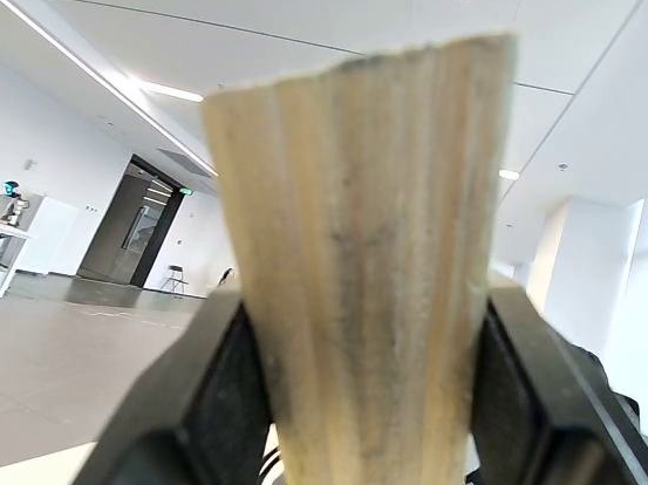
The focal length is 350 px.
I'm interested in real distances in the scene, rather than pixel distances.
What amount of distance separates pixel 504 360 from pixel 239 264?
0.050 meters

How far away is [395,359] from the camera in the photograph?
0.064 metres

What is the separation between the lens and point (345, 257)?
6.2cm

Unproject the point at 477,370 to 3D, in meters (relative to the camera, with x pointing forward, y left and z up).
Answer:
(0.066, -0.030, -0.025)

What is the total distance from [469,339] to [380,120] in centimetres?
4.2

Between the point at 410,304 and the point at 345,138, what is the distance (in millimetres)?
31

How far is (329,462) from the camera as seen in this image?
0.073m

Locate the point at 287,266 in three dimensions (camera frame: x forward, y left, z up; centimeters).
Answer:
(6.5, 0.6, -0.4)

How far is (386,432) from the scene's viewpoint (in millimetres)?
68

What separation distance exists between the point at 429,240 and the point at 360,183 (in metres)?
0.016

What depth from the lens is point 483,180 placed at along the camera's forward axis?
0.194ft

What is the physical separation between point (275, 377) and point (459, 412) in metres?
0.037

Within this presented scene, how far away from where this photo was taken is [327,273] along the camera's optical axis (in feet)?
0.207

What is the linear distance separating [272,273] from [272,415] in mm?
32

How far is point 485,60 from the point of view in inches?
2.23

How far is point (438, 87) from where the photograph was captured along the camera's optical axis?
5.8 centimetres

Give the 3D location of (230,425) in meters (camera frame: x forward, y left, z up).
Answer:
(0.061, 0.016, -0.031)

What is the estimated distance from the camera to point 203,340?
0.202 feet
